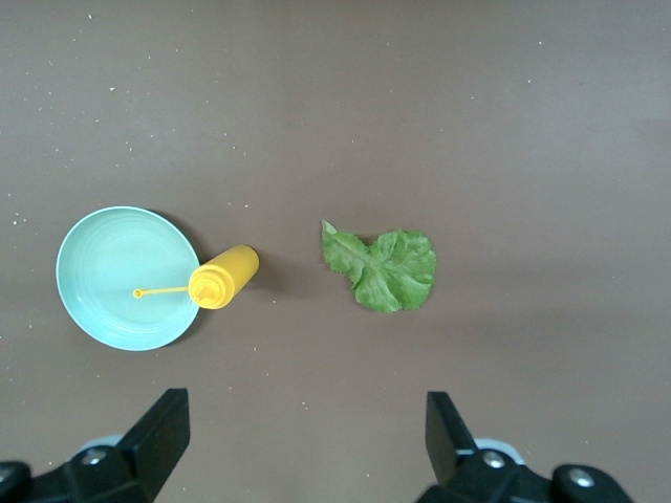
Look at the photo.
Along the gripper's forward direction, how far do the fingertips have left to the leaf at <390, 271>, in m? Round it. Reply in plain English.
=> The gripper's remaining advance to be level with the leaf at <390, 271> is 0.38 m.
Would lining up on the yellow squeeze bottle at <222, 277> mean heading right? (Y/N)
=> N.
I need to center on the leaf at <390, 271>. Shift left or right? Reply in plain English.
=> From the hand's current position, the leaf at <390, 271> is to the right.
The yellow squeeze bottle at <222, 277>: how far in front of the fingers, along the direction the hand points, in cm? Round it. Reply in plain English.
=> The approach depth from the fingertips to the yellow squeeze bottle at <222, 277> is about 25 cm.
